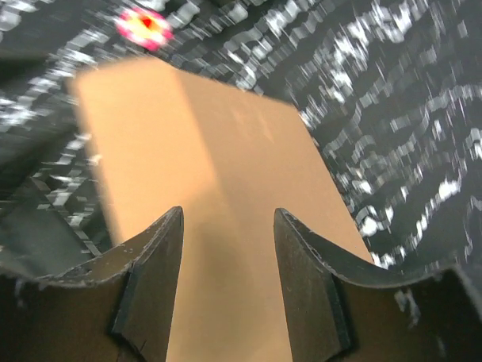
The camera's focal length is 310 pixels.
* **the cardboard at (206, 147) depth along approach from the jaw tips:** 5.1 cm
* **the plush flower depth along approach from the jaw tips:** 35.4 cm
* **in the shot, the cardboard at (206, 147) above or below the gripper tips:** above
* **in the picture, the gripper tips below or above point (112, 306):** above
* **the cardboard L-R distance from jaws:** 1.3 cm to the left
